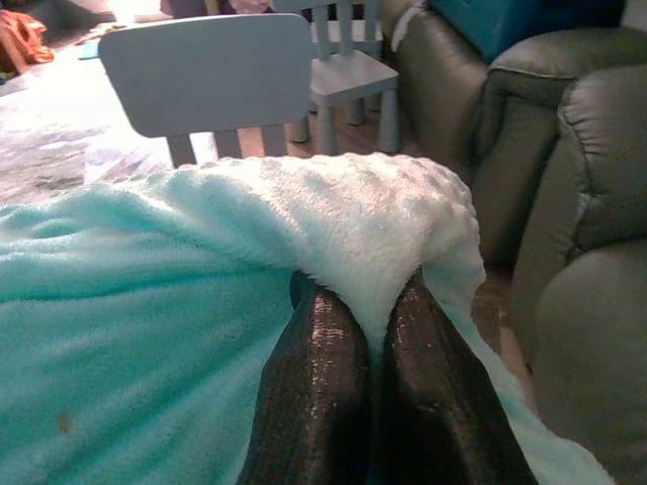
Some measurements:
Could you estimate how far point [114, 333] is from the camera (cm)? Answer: 9.6 centimetres
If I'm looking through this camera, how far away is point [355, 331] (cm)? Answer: 6.7 centimetres
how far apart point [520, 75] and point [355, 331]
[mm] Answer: 764 millimetres
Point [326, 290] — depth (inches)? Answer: 2.9 inches
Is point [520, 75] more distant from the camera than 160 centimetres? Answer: nope
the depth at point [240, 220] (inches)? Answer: 3.8 inches
